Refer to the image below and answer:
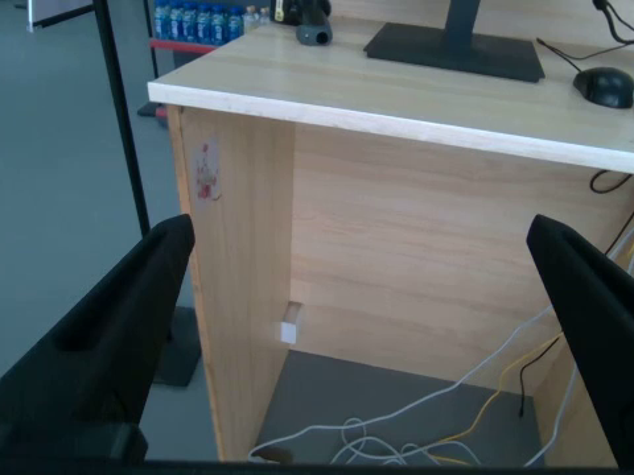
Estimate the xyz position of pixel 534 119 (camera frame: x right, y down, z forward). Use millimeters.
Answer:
(209, -114, 409)

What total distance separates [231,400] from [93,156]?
5.662 ft

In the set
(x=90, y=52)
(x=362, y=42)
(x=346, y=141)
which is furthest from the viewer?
(x=90, y=52)

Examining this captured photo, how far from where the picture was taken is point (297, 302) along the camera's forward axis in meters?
1.198

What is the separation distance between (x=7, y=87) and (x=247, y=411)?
2.786m

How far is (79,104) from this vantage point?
255.1cm

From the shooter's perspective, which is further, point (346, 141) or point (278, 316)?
point (278, 316)

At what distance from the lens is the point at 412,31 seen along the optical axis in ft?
2.126

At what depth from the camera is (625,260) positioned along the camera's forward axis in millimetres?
863

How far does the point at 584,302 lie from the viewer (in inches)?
3.94

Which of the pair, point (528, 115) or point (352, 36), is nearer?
point (528, 115)

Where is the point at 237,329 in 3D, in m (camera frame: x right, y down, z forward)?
(-0.150, 0.174, 0.814)

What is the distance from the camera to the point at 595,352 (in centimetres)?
9.5

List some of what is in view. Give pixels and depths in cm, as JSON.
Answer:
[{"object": "counter", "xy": [465, 145], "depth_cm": 38.0}]

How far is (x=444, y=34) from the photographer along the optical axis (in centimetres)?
60.1

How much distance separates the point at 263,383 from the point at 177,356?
12.98 inches

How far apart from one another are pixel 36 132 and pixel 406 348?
7.296 feet

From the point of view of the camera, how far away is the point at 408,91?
45.2cm
